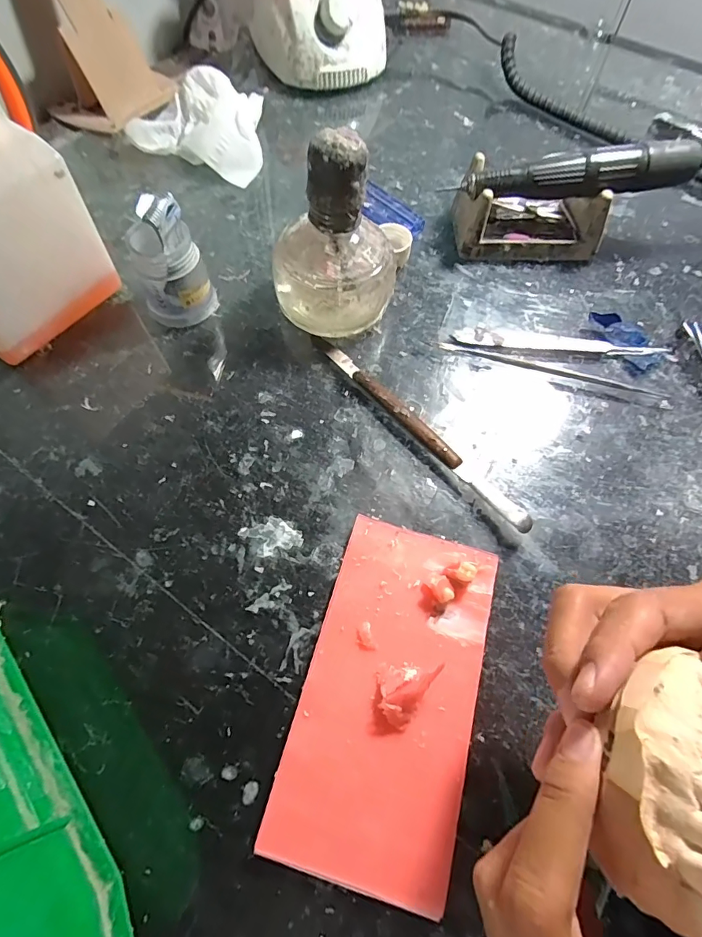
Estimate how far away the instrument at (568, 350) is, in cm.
30.0
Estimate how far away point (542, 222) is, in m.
0.308
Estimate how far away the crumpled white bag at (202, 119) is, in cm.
37.6
